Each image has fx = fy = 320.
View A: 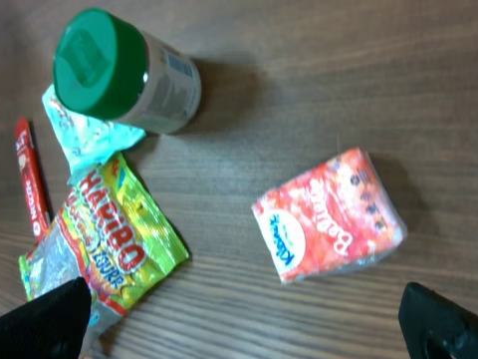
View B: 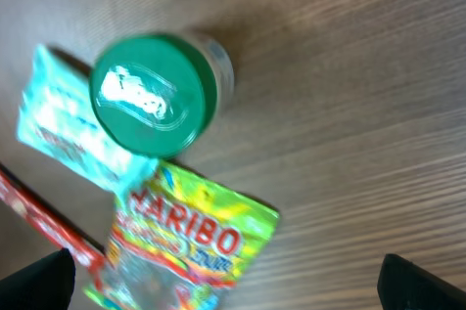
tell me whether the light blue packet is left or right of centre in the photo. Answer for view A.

Left

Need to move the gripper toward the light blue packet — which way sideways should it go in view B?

Left

